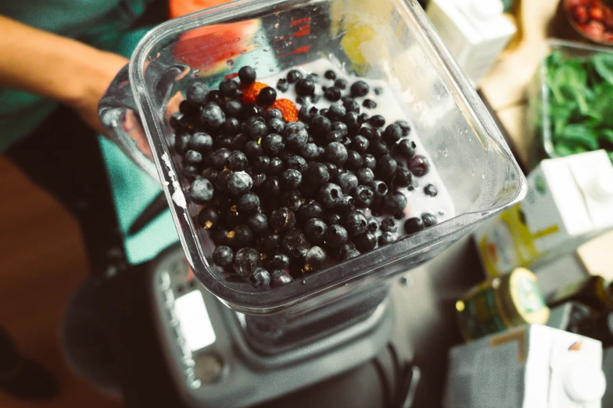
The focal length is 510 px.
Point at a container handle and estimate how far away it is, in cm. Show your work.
Location: (126, 123)
Opposite edges: (112, 81), (159, 183)
Size in the image = sqrt((159 - 112)^2 + (183 - 81)^2) = 112 px
Actual size: about 6.9 cm
Distance = focal length * actual size / size in the image = 510 * 6.9 / 112 = 31.4 cm
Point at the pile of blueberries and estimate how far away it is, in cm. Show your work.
Location: (295, 177)
Opposite edges: (175, 151), (435, 219)
Size in the image = sqrt((435 - 175)^2 + (219 - 151)^2) = 269 px
Actual size: about 15.6 cm
Distance = focal length * actual size / size in the image = 510 * 15.6 / 269 = 29.6 cm
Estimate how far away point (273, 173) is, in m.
0.295
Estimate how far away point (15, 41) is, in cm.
39.1
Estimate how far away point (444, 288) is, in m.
0.399
